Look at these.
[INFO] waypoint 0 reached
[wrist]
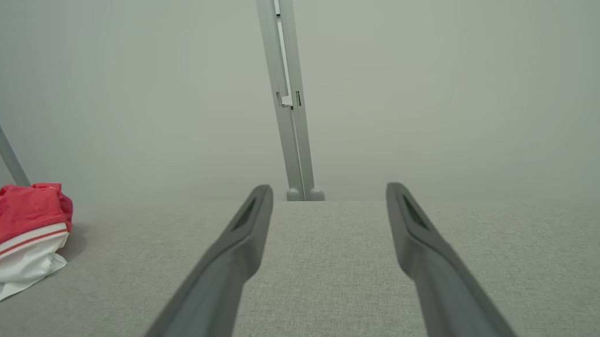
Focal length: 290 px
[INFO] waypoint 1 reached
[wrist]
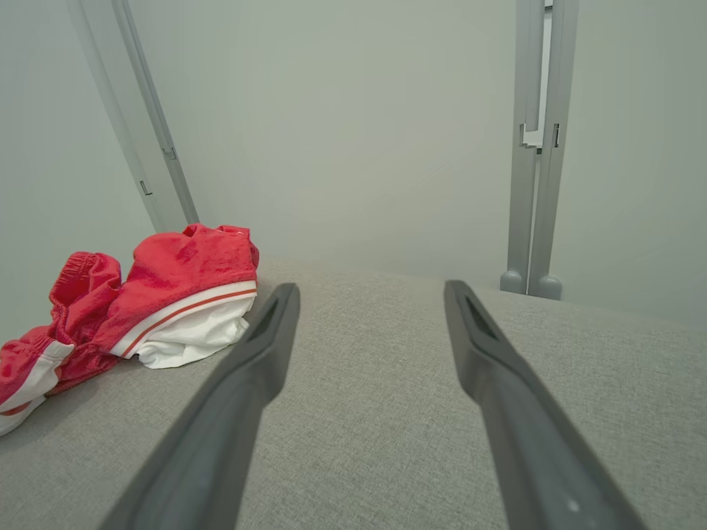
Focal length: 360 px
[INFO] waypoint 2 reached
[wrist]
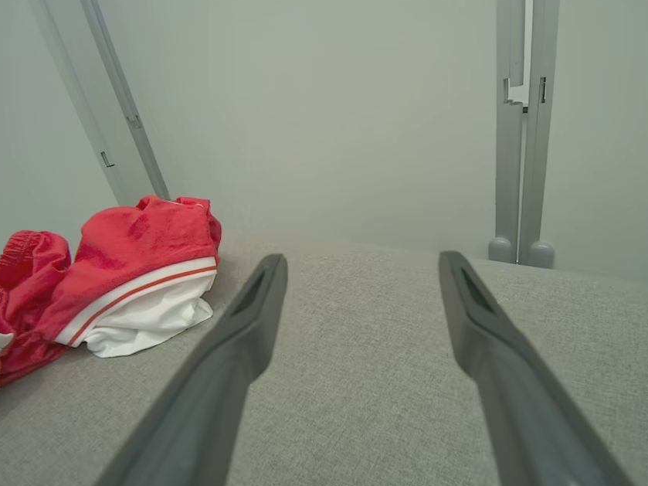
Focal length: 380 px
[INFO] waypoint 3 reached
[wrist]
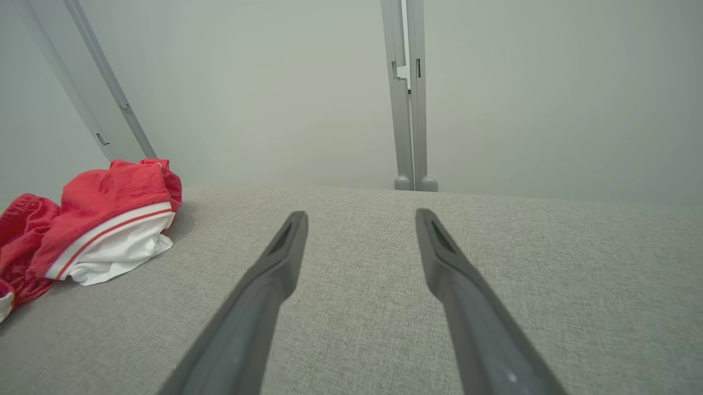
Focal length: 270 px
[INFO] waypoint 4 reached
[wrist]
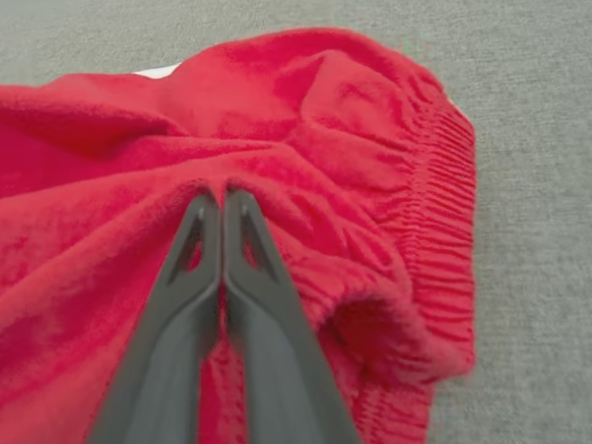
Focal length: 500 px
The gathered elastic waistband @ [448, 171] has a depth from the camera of 0.151 m.
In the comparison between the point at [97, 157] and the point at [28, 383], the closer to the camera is the point at [28, 383].
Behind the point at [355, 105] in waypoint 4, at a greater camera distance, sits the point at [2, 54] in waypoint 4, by 0.138 m.
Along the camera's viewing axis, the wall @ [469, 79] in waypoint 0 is 0.584 m out.
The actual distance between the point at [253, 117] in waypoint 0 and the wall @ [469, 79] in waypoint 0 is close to 0.511 m.
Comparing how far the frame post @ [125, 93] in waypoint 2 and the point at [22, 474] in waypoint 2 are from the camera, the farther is the frame post @ [125, 93] in waypoint 2.
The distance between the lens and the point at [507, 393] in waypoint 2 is 0.070 m.
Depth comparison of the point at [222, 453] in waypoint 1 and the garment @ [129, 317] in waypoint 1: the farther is the garment @ [129, 317] in waypoint 1.
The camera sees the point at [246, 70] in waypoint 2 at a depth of 0.813 m.
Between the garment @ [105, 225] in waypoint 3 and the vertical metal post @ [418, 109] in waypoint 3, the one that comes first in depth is the garment.
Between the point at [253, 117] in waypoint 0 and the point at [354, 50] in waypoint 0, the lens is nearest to the point at [354, 50] in waypoint 0.
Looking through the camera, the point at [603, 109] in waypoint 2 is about 0.482 m away.
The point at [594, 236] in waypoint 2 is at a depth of 0.562 m.
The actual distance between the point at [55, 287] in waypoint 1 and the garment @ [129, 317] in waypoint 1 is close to 0.101 m.
